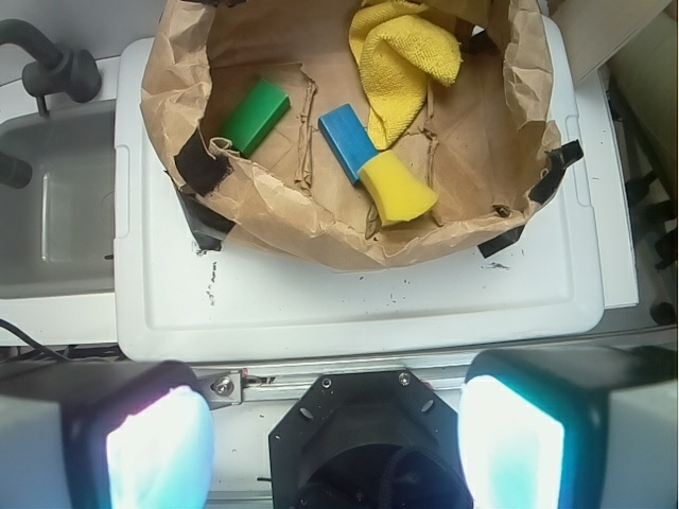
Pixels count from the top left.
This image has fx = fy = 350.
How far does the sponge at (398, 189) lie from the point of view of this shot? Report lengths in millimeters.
Roughly 252 mm.
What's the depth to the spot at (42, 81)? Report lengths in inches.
Roughly 11.5 in.
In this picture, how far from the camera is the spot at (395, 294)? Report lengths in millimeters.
Roughly 288 mm.
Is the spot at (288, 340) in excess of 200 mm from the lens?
Yes.
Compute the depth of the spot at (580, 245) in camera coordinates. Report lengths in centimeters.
Roughly 28.6 cm.
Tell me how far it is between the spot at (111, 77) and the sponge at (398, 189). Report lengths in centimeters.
Roughly 29.9 cm.
